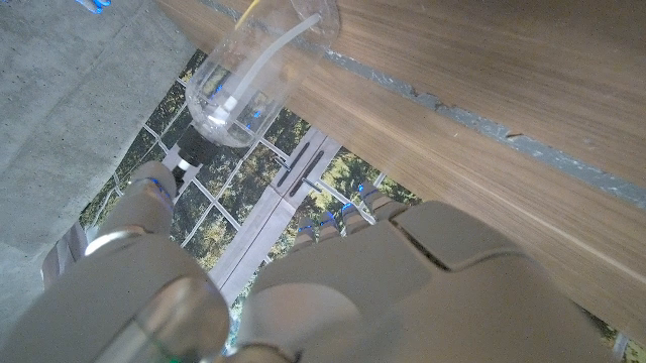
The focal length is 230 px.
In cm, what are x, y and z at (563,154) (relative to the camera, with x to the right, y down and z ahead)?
(17.4, -2.1, 16.0)

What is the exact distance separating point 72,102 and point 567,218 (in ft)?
3.644

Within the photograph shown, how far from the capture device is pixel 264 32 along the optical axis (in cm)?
17.6

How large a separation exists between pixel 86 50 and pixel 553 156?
1.035 m

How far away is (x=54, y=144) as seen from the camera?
694mm

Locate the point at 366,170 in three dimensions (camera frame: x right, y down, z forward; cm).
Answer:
(10.7, -3.2, 49.1)

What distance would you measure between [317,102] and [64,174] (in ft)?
2.960

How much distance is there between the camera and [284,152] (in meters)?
0.571

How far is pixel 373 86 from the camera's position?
25.2cm

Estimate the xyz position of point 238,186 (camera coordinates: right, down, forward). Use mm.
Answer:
(-206, -2, 589)

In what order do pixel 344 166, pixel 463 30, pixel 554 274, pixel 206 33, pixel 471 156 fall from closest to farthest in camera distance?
pixel 463 30, pixel 471 156, pixel 554 274, pixel 344 166, pixel 206 33

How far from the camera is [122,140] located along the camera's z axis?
0.818m

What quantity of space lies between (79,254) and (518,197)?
44.39 inches

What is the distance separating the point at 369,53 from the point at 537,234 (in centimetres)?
26.7

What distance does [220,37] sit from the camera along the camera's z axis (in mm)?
525

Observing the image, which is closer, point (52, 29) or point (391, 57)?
point (391, 57)

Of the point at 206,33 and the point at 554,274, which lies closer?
the point at 554,274

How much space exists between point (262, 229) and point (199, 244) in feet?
0.613

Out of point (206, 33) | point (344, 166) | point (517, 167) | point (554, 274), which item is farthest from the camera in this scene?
point (206, 33)

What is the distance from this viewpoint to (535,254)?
0.300m

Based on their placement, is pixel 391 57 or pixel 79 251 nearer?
pixel 391 57

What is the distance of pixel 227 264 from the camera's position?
0.530 meters

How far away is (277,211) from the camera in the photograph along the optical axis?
528 millimetres
